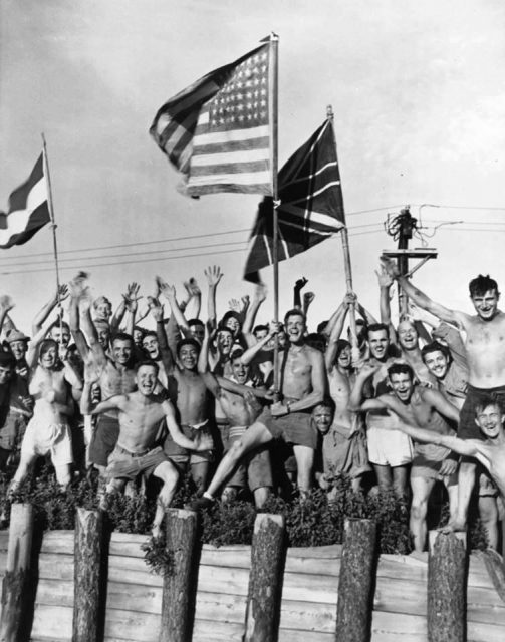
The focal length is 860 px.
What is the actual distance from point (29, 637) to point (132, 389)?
318cm

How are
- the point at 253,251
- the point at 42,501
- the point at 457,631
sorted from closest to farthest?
the point at 457,631, the point at 42,501, the point at 253,251

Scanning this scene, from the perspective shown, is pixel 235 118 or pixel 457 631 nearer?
pixel 457 631

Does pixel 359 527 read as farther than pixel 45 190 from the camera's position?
No

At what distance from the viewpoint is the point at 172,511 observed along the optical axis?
931 cm

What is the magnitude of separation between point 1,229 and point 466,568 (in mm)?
9199

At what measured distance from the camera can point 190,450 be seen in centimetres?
1039

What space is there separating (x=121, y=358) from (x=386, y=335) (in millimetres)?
3392

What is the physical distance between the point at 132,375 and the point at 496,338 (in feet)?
15.3

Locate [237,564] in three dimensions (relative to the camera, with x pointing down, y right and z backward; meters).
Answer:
(2.57, -0.16, -9.08)

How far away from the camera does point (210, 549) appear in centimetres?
922

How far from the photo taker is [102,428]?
1070cm

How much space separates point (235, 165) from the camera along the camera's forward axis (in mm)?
11891

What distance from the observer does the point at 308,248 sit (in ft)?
40.9

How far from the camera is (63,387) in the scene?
37.2 feet

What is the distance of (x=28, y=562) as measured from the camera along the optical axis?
9.89 meters

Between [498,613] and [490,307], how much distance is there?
10.3 ft

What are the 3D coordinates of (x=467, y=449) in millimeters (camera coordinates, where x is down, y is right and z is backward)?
(1300, 2165, -8656)

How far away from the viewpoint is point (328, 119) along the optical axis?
41.9ft

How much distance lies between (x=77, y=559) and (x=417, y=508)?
149 inches

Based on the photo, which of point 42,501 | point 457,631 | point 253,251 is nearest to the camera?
point 457,631

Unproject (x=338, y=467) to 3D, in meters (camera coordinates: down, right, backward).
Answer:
(1.72, 1.01, -10.05)

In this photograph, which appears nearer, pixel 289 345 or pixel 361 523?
pixel 361 523
